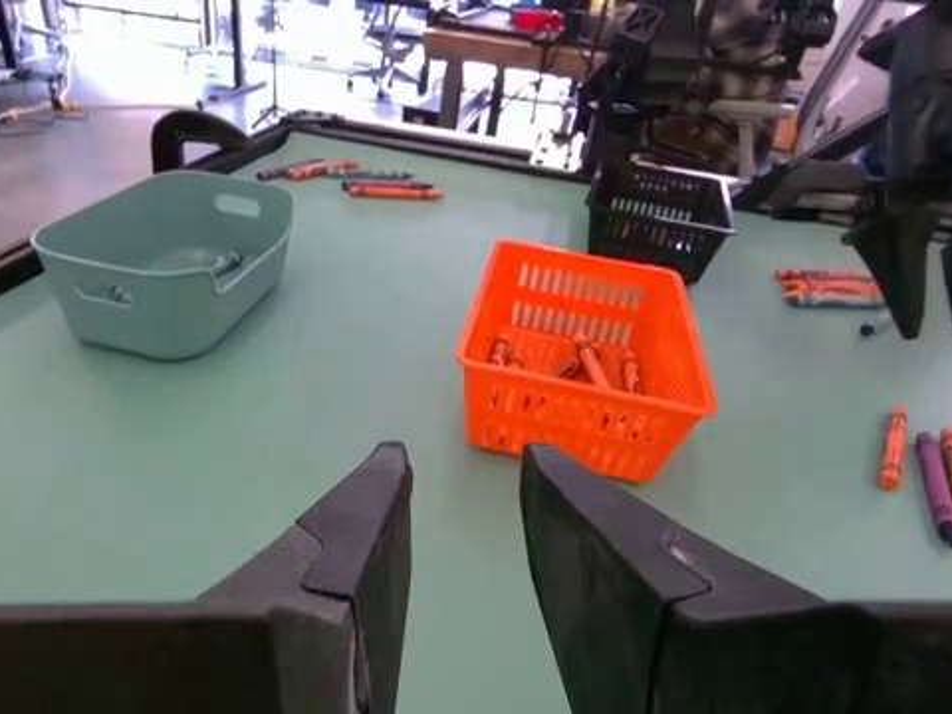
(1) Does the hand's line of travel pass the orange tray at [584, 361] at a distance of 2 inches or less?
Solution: No.
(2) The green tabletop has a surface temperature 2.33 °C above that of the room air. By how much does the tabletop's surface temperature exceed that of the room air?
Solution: 2.33 °C
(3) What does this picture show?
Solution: A dark two-fingered gripper reaches over a green tabletop holding several plastic baskets and scattered crayons, with a cluttered workspace in the background.
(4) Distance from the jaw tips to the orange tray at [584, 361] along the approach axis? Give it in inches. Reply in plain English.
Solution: In the pointing direction, the distance still to close between the jaws and the orange tray at [584, 361] is 10.6 inches.
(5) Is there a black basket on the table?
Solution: Yes, there is.
